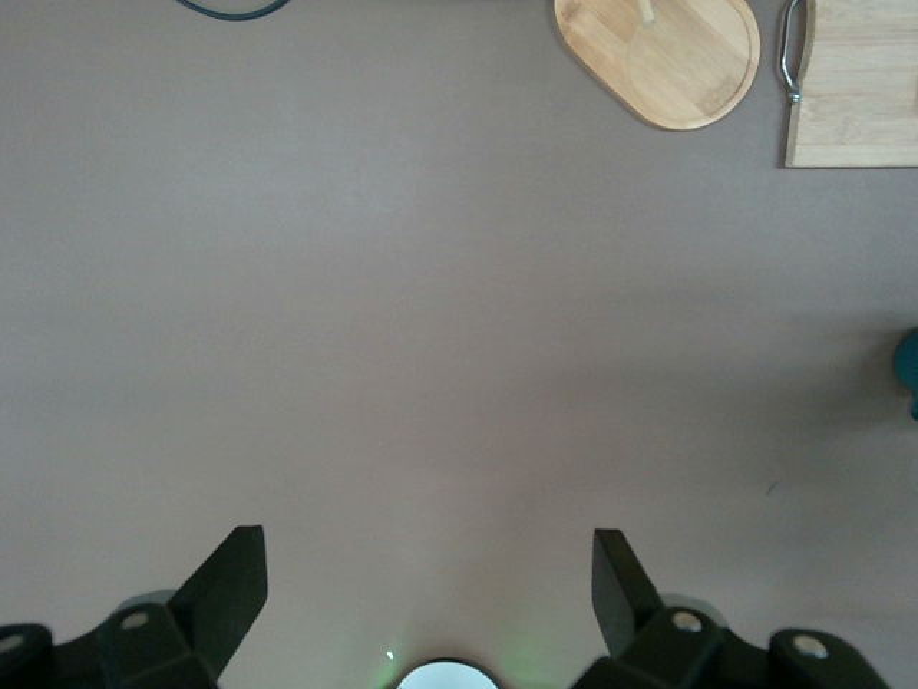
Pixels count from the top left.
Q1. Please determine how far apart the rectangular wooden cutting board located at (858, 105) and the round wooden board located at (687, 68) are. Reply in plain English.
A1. The direct distance between the rectangular wooden cutting board located at (858, 105) and the round wooden board located at (687, 68) works out to 16.9cm.

